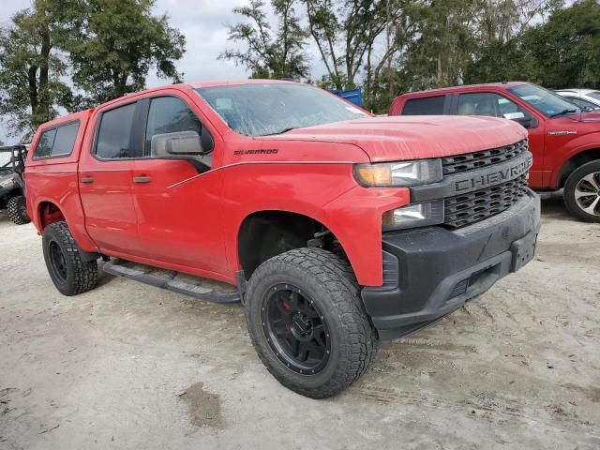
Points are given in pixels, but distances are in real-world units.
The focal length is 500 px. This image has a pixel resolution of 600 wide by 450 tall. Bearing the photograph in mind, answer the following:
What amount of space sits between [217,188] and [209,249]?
0.46 m

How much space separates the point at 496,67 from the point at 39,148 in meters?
23.2

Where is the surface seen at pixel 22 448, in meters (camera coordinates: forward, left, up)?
(2.64, 1.46, -1.18)

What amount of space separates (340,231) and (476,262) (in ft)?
2.39

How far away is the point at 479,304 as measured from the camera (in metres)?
3.92

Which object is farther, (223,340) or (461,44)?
(461,44)

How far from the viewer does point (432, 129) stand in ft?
8.64

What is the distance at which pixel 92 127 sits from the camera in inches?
179

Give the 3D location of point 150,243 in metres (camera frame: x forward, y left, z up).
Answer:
(3.89, 1.16, -0.14)

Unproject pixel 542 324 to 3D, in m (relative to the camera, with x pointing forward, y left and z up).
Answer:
(3.50, -1.70, -0.70)

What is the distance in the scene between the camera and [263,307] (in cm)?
291

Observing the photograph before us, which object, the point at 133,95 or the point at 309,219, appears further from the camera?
the point at 133,95

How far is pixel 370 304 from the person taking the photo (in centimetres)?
244

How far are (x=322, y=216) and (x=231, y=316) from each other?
78.5 inches

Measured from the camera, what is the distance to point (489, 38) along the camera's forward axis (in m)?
28.9

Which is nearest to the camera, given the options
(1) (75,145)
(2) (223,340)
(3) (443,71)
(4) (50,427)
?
(4) (50,427)

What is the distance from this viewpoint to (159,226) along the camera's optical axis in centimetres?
371

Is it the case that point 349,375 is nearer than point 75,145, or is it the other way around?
point 349,375

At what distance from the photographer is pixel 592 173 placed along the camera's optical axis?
19.5 feet

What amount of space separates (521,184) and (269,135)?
1.65 meters

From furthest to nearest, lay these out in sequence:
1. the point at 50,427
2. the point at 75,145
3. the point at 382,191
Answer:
the point at 75,145
the point at 50,427
the point at 382,191

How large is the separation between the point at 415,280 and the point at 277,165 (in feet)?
3.20

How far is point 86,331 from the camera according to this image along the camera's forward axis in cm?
421
